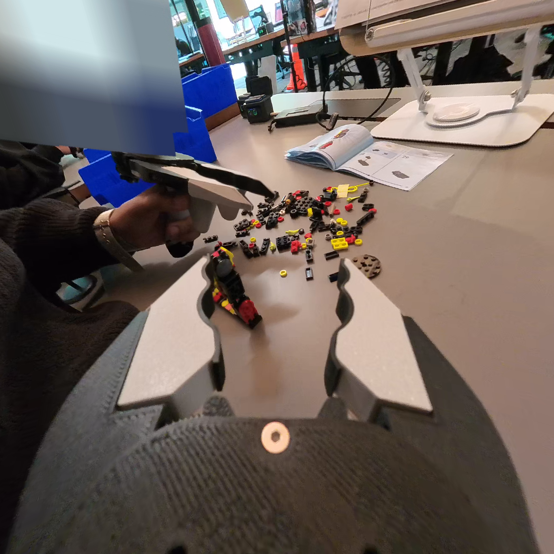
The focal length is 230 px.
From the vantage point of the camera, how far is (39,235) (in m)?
0.292

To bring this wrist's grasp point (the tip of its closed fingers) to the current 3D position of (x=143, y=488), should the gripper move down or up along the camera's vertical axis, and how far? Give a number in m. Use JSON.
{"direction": "down", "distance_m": 0.053}

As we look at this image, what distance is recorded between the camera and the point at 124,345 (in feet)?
0.248

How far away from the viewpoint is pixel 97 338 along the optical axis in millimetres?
221

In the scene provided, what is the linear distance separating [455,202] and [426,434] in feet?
0.988

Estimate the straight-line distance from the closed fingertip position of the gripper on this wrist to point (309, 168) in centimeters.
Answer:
32.8

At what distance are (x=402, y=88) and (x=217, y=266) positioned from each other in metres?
0.666

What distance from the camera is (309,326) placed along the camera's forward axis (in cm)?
21.9

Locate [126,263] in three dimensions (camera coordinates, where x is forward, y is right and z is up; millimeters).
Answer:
(322, -208, 18)

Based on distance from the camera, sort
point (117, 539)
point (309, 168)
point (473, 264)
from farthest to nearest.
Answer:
point (309, 168) → point (473, 264) → point (117, 539)

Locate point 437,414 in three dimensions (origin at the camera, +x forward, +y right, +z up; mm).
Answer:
(58, 40, -34)

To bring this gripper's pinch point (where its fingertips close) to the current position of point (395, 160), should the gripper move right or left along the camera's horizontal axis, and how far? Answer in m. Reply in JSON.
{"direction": "right", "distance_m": 0.182}

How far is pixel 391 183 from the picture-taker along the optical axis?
1.067ft

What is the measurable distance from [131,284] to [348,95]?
27.66 inches

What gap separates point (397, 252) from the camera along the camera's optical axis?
0.246 m

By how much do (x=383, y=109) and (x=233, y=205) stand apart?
1.589 ft

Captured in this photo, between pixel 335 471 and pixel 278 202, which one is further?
pixel 278 202

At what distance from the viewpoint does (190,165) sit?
27.4cm

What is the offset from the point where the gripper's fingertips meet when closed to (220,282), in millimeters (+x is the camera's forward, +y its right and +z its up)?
(37, -46, -19)

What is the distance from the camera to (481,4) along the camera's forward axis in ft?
0.774

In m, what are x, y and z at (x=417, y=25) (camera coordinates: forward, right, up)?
(0.280, 0.169, 0.302)

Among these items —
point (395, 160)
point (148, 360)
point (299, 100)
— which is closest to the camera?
point (148, 360)

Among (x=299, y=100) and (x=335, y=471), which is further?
(x=299, y=100)

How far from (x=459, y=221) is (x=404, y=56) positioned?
0.290 meters

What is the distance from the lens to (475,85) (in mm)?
451

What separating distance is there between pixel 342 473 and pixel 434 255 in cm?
24.3

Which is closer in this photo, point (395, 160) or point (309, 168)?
point (395, 160)
